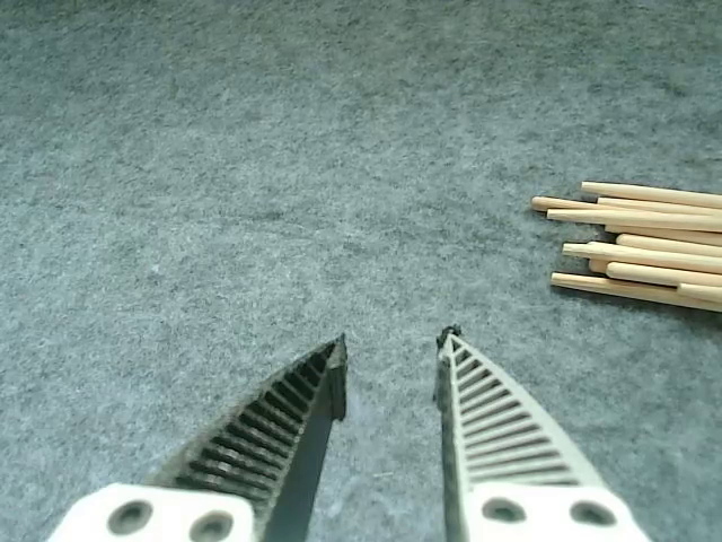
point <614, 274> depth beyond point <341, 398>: 5 centimetres
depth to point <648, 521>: 15 centimetres
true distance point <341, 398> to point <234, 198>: 15 centimetres
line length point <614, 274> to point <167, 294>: 18 centimetres
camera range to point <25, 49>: 34 centimetres
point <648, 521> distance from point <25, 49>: 43 centimetres
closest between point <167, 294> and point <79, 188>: Point <167, 294>
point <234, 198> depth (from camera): 24 centimetres
